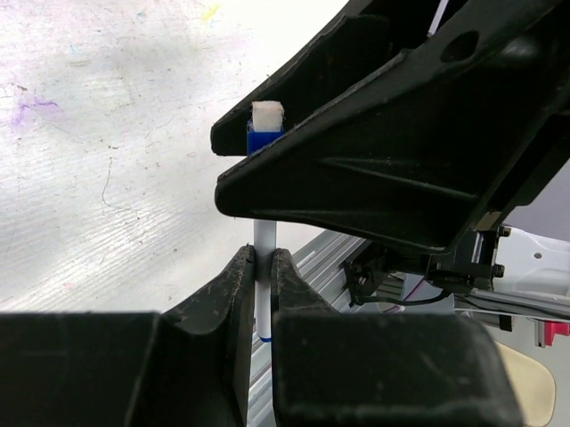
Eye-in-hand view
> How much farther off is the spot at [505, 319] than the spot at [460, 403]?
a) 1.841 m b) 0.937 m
b
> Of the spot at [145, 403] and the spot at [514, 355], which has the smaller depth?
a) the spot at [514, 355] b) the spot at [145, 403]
b
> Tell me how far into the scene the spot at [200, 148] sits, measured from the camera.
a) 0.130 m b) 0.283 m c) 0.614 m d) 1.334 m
b
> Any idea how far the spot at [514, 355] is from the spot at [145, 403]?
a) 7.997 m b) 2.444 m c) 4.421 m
b
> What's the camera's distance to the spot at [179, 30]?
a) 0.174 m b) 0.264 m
b
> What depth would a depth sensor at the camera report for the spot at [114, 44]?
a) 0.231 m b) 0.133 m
a
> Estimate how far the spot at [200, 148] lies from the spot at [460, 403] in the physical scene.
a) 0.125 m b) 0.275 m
b
